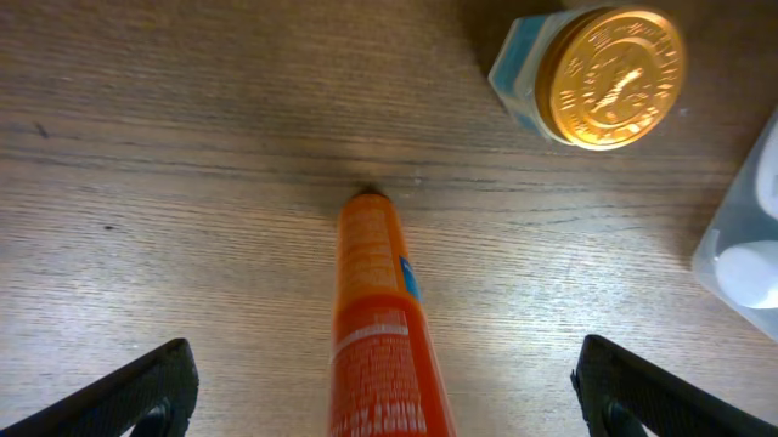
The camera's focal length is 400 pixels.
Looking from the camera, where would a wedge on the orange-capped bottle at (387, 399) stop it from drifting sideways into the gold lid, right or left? right
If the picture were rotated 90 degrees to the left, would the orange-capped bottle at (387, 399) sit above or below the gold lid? below
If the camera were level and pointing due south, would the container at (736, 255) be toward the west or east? west
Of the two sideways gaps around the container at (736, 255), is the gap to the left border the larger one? yes
